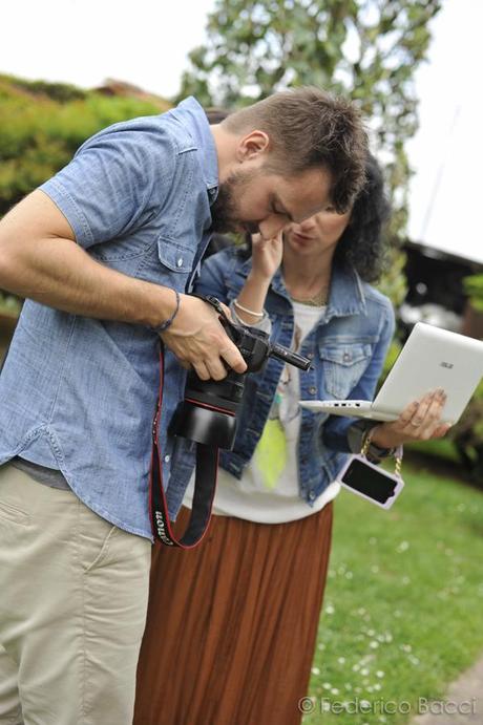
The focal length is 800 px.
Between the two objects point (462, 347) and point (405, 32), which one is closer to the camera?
point (462, 347)

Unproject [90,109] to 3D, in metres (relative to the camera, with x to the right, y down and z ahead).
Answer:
(-1.15, -1.93, 6.12)

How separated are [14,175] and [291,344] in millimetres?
4262

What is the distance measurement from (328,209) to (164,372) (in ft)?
2.02

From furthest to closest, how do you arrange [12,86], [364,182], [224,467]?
[12,86] > [224,467] > [364,182]

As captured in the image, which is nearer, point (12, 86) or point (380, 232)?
point (380, 232)

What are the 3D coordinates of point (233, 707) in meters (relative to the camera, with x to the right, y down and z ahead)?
(-0.03, 1.12, 2.61)

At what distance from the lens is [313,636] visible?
109 inches

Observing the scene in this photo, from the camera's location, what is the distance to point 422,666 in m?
4.26

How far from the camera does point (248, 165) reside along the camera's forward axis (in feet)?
6.33

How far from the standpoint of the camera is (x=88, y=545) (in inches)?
71.3

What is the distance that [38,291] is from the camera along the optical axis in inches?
65.9

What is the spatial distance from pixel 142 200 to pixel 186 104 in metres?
0.40

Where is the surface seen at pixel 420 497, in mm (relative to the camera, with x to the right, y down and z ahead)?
(1959, 1482, 8805)

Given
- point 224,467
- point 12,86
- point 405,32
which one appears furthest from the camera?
point 12,86

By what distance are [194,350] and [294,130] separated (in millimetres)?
567

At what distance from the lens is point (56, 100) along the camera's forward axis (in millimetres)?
6918

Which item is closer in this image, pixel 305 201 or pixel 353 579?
pixel 305 201

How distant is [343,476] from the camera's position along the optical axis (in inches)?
106

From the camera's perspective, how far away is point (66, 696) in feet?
6.04

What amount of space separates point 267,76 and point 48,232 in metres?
3.21

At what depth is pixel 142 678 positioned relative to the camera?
258 centimetres

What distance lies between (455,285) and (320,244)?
1156cm
